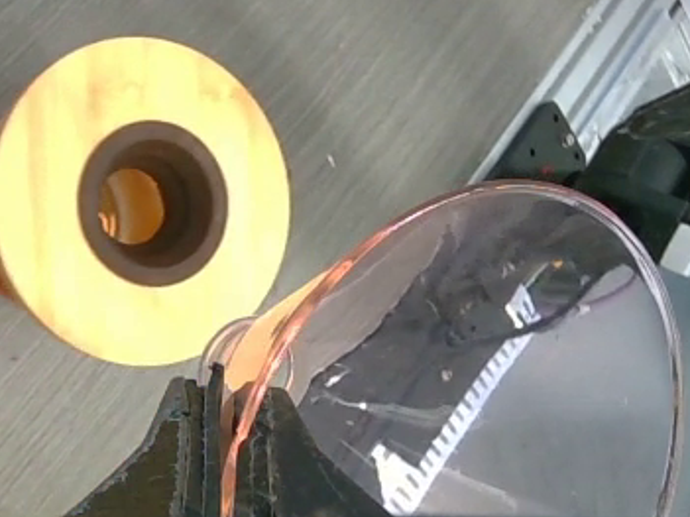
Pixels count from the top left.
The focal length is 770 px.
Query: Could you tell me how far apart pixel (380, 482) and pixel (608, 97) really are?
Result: 60.5cm
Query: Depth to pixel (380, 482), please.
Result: 16.6cm
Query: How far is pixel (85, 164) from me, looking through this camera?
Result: 26.1cm
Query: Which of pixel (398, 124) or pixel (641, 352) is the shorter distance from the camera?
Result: Pixel (641, 352)
